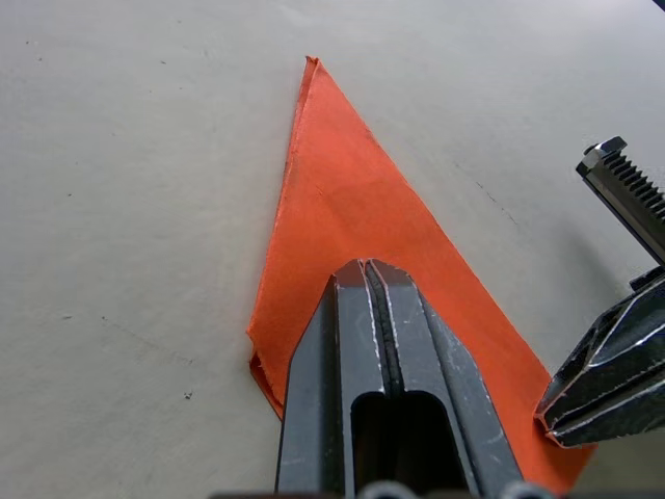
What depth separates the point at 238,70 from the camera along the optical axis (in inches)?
5.01

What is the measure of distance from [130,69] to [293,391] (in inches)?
3.89

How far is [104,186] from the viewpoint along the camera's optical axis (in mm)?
92

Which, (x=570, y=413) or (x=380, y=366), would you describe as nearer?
(x=380, y=366)

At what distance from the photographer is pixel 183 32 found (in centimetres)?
12.5

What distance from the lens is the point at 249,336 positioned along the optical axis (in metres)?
0.09

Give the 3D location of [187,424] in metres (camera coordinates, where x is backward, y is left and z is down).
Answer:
(-0.077, 0.027, 0.033)

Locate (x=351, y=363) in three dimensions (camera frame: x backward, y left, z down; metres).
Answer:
(-0.062, -0.003, 0.017)

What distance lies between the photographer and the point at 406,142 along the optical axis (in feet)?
0.47

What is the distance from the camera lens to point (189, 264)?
91 mm

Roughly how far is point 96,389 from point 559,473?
4.18 inches

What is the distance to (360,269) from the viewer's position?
8.2cm

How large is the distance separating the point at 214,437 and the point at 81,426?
23mm

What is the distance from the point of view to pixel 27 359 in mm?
72

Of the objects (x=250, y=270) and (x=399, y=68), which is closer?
(x=250, y=270)

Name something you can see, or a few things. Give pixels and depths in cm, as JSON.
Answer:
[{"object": "dart", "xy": [344, 199], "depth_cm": 11.1}]

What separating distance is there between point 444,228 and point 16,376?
11.4 centimetres

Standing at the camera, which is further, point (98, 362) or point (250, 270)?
point (250, 270)
